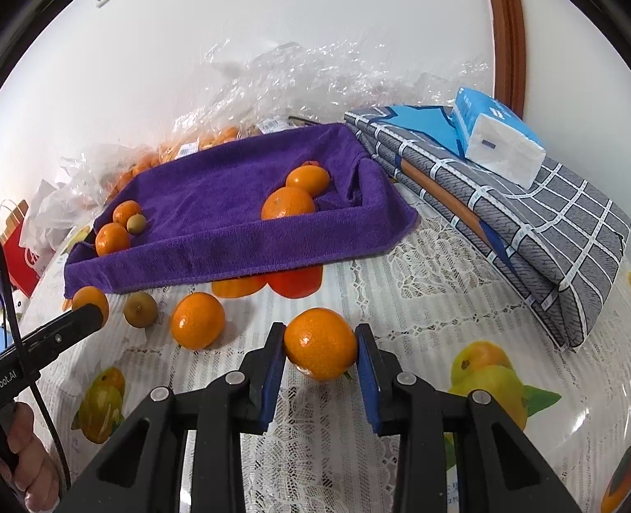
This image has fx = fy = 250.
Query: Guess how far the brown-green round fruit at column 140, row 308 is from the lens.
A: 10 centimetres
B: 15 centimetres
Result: B
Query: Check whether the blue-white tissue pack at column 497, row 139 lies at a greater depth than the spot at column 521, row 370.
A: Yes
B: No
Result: A
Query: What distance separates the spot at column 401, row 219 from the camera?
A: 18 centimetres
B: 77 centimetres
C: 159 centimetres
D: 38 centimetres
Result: A
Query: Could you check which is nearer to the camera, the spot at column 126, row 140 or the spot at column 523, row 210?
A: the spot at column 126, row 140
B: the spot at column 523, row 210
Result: B
